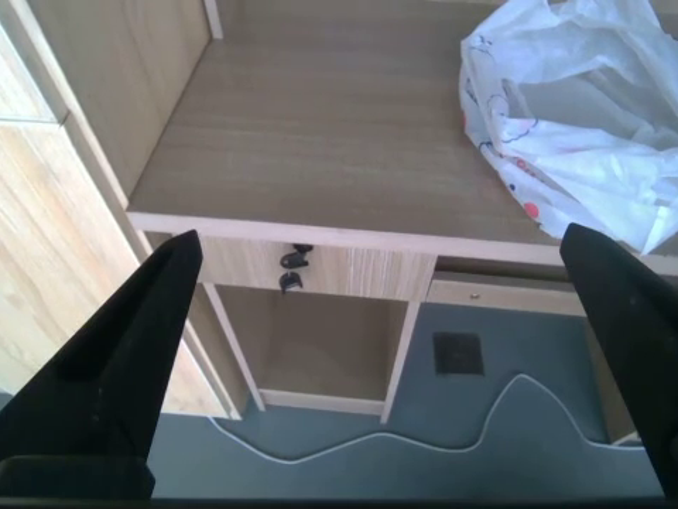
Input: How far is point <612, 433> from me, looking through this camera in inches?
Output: 40.3
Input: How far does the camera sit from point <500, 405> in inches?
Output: 42.3
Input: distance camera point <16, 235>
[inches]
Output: 20.0
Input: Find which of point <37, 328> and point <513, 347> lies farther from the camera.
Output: point <513, 347>
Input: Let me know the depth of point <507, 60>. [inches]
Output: 23.1
